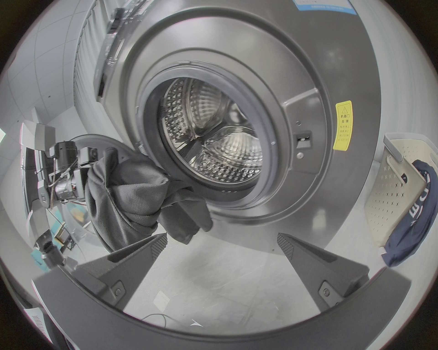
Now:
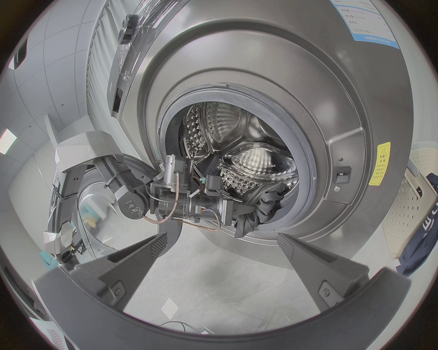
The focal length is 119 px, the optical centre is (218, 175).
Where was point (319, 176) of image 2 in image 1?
[279, 142]
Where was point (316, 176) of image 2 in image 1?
[276, 141]
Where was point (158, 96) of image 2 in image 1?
[137, 78]
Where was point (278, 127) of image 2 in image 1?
[234, 94]
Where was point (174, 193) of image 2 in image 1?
moved
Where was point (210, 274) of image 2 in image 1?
[193, 259]
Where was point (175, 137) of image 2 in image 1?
[153, 117]
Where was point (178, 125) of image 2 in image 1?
[156, 105]
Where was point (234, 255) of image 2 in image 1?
[216, 240]
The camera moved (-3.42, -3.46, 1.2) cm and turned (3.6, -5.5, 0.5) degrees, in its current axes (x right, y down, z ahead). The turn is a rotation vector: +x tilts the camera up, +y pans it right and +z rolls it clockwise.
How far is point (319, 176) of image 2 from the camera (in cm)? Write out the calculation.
Same point in image 1: (279, 142)
Lens distortion: too large to triangulate
Estimated depth: about 11.9 cm
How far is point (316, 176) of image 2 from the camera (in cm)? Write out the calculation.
Same point in image 1: (276, 141)
Lens distortion: too large to triangulate
Estimated depth: about 11.8 cm
